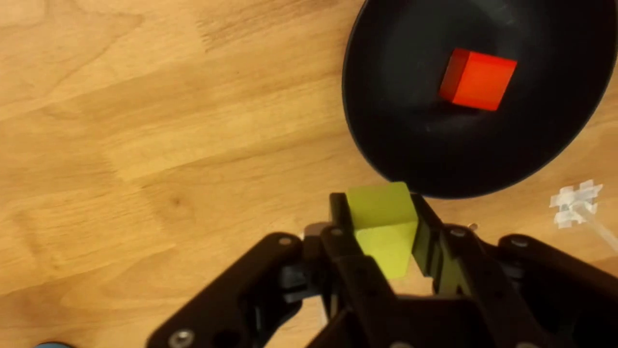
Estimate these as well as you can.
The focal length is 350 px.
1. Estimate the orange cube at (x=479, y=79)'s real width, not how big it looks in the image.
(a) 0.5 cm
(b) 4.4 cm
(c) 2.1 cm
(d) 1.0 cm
b
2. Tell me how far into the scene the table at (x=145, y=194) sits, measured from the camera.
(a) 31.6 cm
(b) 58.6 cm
a
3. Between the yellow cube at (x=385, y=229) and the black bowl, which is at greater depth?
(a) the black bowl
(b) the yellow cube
a
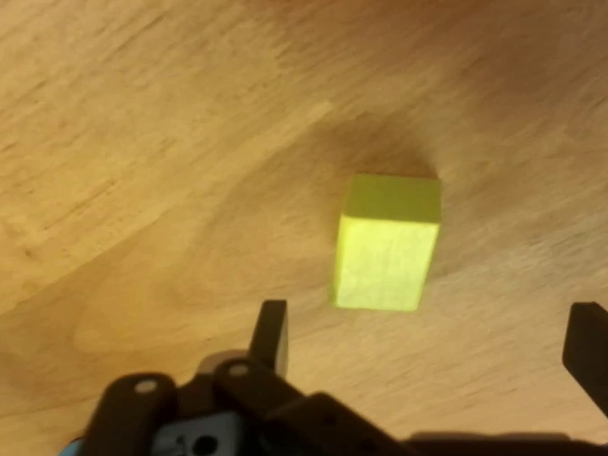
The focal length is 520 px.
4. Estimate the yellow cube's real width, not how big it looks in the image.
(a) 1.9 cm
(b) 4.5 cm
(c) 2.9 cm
c
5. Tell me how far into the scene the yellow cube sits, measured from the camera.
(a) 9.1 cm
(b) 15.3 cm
b
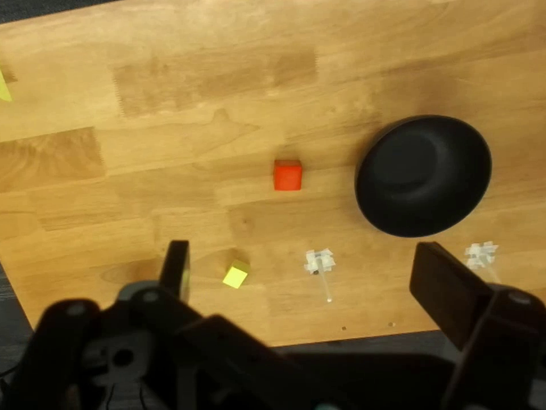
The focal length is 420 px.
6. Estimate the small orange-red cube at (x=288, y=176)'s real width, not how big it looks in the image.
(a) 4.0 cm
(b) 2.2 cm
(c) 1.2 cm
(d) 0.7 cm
a
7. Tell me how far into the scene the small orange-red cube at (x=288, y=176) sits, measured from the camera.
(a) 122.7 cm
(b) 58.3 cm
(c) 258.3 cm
b
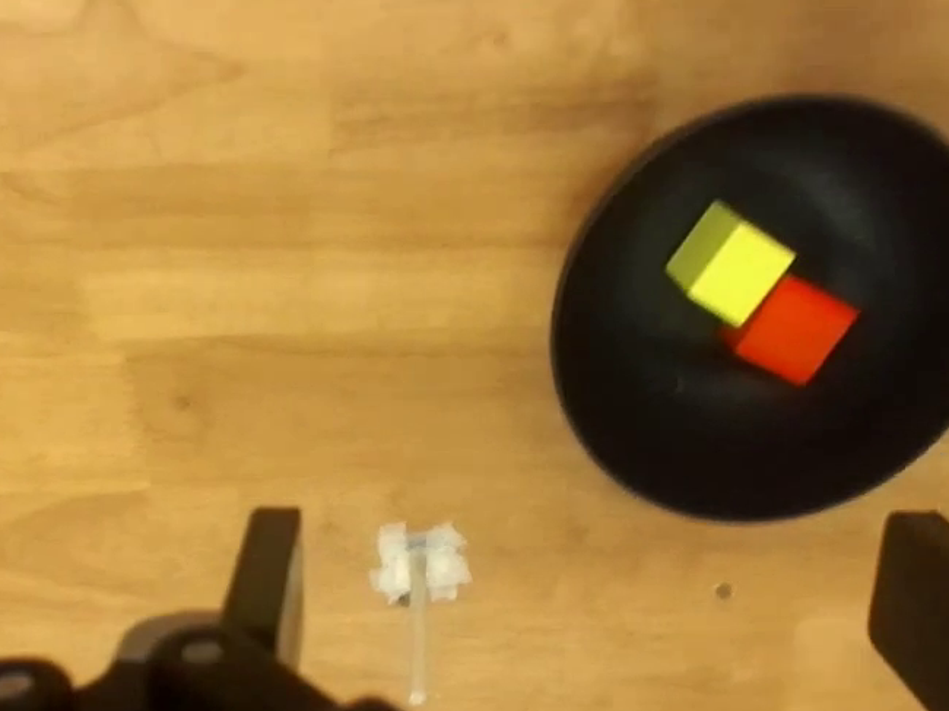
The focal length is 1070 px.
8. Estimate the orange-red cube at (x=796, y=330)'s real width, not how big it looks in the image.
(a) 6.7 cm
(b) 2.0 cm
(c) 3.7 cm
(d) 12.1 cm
c
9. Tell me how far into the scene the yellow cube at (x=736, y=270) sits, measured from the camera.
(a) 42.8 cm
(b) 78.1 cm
a
